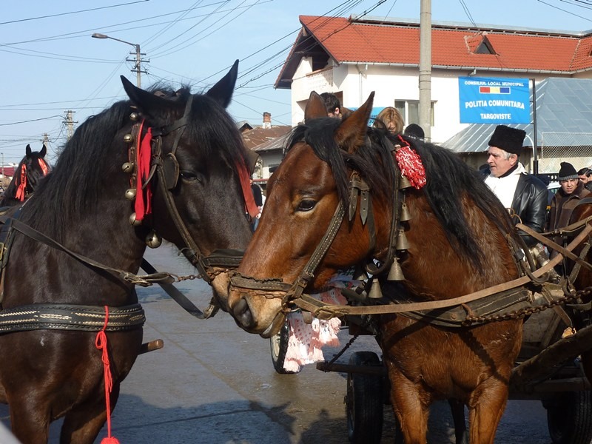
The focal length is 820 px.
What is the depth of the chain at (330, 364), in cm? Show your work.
Edge pixels: (316, 368), (358, 337)
Physical size ~ 29.5 cm
Size in the image = sqrt((358 - 316)**2 + (368 - 337)**2) = 52 px
Distance = focal length * physical size / size in the image = 820 * 29.5 / 52 = 465.2 cm
